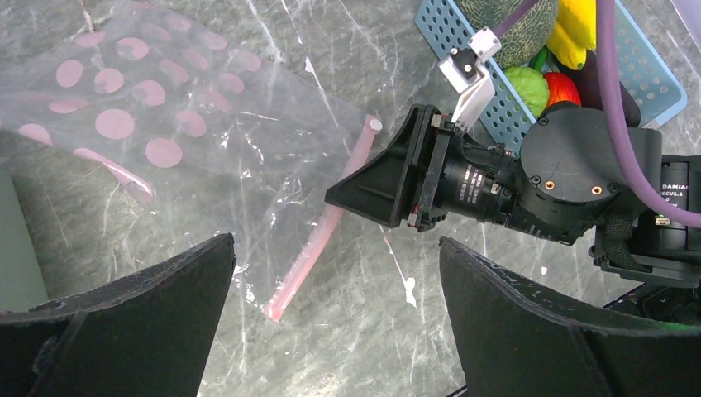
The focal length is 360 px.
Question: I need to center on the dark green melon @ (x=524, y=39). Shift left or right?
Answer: right

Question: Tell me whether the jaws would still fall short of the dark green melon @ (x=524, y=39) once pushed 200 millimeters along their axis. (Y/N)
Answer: Y

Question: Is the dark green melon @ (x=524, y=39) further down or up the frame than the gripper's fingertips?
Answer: up

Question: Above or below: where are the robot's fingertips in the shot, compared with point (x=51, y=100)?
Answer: below

